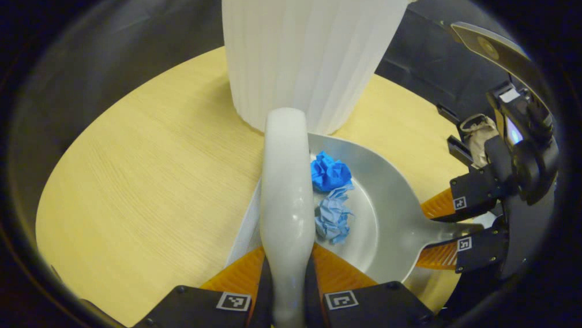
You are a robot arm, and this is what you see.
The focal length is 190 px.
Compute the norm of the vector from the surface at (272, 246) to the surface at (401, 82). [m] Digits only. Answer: 1.087
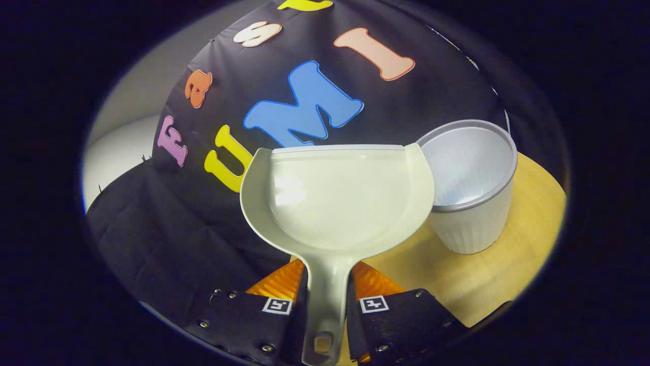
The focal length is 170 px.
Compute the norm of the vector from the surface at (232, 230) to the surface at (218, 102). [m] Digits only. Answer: 0.752
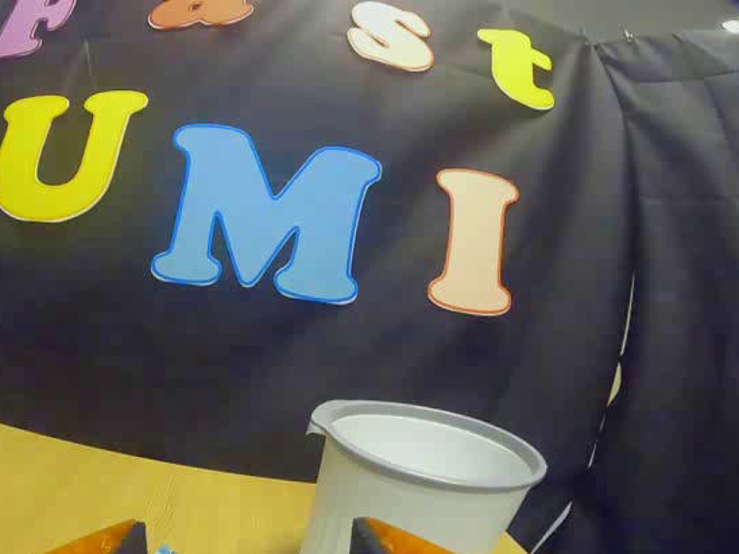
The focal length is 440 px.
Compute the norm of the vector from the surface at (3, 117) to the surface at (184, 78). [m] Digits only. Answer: 0.366
